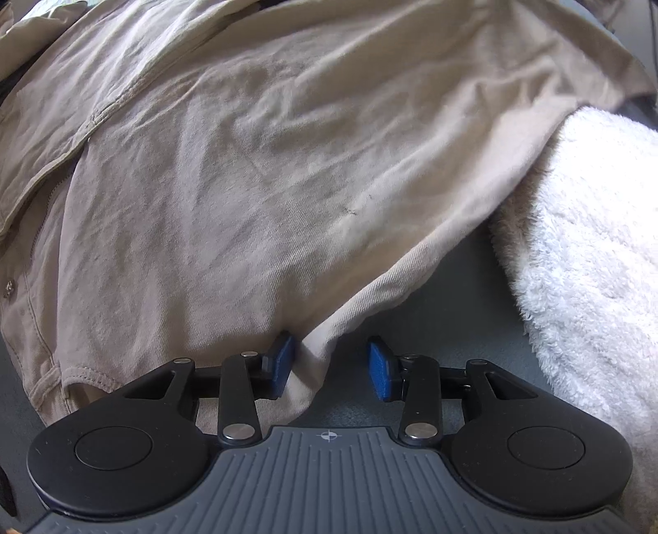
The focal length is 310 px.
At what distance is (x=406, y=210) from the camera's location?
13.7 cm

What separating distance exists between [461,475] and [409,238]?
0.107 meters

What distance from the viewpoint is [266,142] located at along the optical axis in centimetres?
13.6

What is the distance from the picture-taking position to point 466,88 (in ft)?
0.474

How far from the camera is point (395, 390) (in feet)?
0.312

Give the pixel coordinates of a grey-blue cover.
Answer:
(444, 311)

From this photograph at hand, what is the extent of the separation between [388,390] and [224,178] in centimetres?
11.4

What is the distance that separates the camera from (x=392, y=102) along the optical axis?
0.143m

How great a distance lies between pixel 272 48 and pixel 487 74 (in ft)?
0.432

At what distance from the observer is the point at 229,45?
0.138m

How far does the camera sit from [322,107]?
13.9cm

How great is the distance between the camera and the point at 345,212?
0.137 metres

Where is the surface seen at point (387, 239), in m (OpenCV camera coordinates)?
(0.025, -0.016, 0.138)

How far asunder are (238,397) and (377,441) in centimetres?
3.9

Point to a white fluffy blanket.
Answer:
(583, 255)

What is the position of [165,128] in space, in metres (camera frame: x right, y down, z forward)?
(-0.087, -0.077, 0.133)
